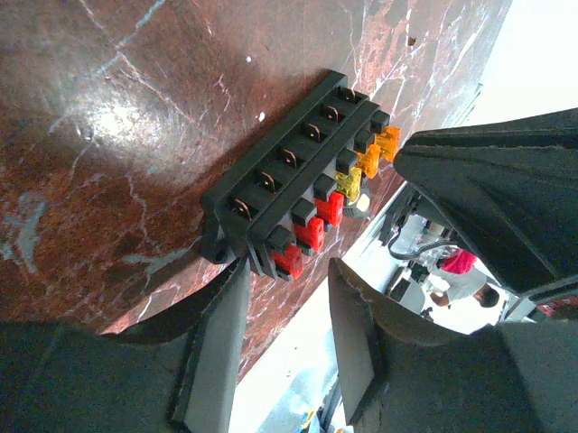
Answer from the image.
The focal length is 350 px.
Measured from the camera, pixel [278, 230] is 13 cm away.
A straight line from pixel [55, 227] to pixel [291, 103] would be 10 cm long.
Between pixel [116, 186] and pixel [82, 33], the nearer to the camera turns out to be pixel [82, 33].
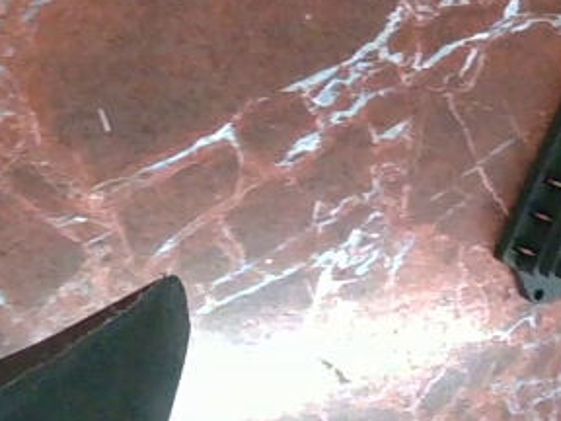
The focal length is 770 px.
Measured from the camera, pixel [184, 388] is 28 cm away.
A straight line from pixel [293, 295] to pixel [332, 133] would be 6 cm long.
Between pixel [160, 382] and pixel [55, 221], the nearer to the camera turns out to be pixel [160, 382].
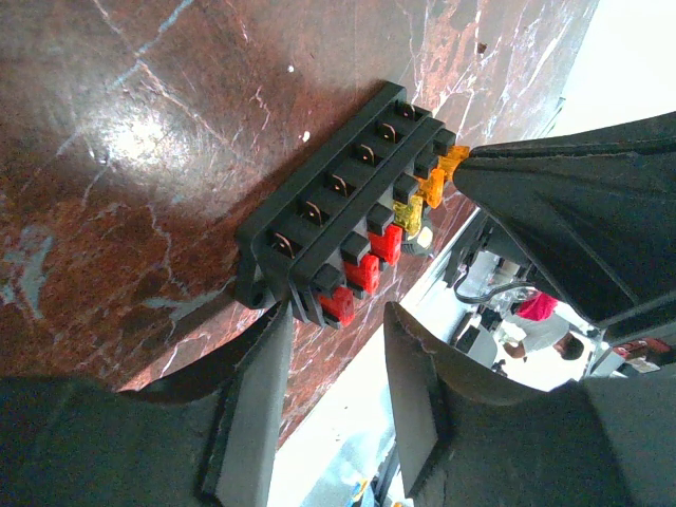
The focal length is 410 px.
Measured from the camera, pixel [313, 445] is 32 cm away.
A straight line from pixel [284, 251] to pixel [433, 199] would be 7 cm long.
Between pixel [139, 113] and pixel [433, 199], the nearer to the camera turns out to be pixel [139, 113].
